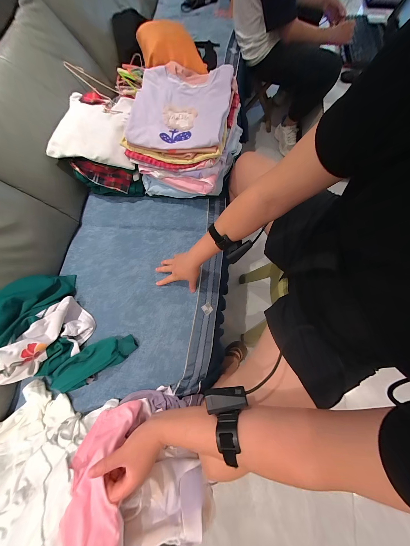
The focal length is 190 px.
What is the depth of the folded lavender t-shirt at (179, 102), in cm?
58.1
